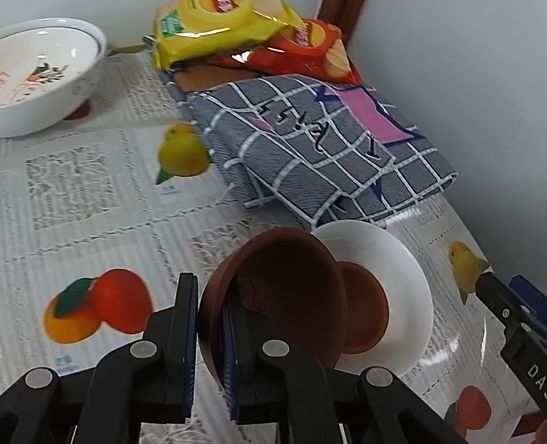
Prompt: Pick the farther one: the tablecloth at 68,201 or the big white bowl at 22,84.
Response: the big white bowl

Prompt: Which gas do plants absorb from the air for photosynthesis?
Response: Plants absorb carbon dioxide for photosynthesis.

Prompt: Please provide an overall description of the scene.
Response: A dark gripper is positioned over a table covered with a fruit-patterned cloth. Brown and white dishes lie near the gripper, with a folded dark patterned cloth and shiny yellow and red packages behind them. Part of another white dish is visible in the upper left corner.

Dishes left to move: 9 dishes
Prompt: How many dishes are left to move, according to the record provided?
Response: 9 dishes

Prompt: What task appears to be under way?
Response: The gripper appears to be handling a brown bowl beside a white plate.

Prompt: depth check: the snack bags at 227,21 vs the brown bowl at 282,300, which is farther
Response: the snack bags

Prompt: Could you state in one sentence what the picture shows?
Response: The picture shows a black gripper at a brown bowl on a table with other dishes, a folded cloth and colourful packages.

